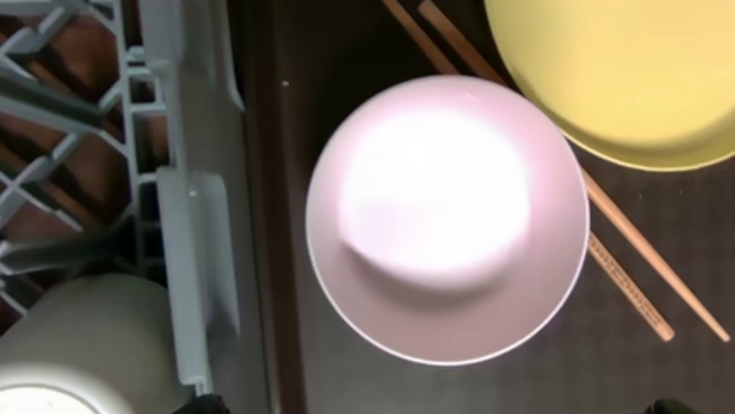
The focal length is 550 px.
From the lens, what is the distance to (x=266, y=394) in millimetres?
253

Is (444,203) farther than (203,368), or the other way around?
(444,203)

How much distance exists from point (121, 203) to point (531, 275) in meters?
0.187

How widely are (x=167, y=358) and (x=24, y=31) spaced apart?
154mm

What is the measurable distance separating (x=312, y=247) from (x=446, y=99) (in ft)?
0.282

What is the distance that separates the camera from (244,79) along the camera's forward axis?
10.04 inches

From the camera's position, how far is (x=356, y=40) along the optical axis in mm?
270

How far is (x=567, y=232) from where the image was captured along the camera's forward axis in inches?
9.32

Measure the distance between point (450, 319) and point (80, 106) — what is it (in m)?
0.177

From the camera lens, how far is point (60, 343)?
0.177 m

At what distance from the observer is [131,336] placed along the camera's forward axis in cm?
19.5

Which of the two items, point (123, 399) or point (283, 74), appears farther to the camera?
point (283, 74)

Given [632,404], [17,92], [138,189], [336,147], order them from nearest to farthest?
[17,92], [336,147], [138,189], [632,404]

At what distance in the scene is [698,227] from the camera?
0.915 ft

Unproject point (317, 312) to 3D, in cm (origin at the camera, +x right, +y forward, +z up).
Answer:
(-2.3, 26.8, -5.1)

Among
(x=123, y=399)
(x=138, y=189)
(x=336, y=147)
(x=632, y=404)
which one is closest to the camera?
(x=123, y=399)

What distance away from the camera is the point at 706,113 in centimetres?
27.8

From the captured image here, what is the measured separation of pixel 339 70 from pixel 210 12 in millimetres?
66

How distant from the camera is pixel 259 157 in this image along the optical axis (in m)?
0.256

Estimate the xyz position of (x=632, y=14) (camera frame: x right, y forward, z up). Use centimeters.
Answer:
(13.8, 27.7, 10.0)

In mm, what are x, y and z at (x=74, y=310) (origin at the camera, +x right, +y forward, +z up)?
(-101, 203, -36)

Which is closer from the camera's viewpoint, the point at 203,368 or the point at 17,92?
the point at 203,368

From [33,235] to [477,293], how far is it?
20.0 cm
